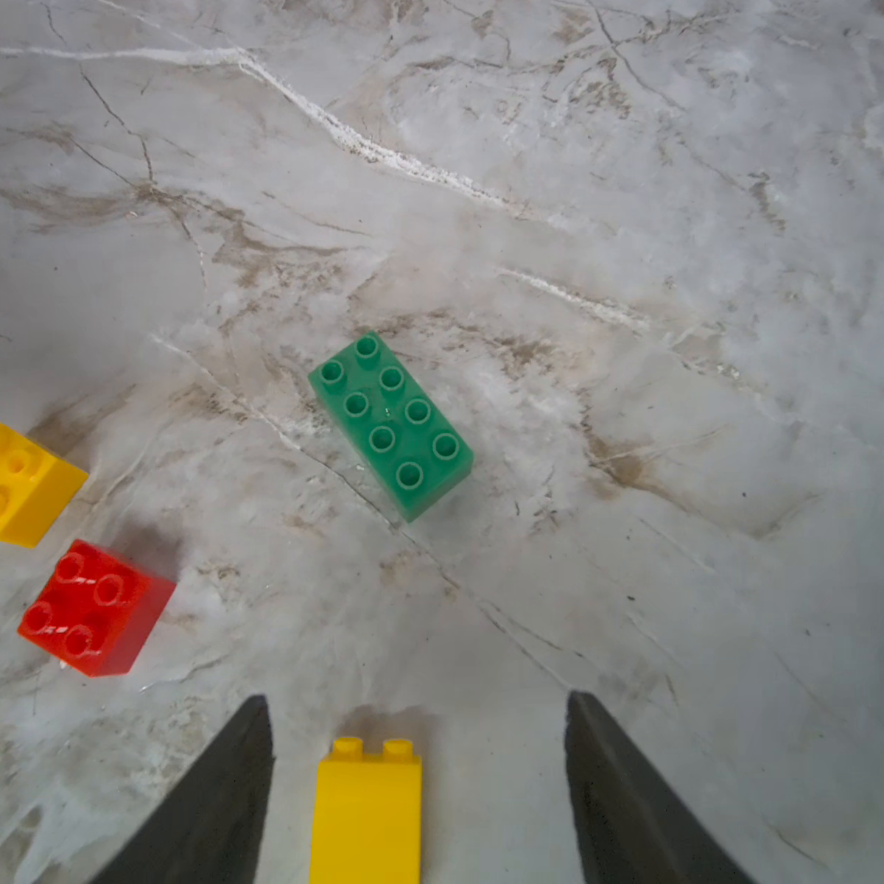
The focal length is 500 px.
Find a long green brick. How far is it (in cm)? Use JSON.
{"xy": [395, 425], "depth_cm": 18.2}
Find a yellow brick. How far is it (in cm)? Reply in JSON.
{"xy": [12, 486], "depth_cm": 17.9}
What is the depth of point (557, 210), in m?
0.239
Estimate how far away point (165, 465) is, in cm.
20.0
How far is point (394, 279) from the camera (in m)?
0.227
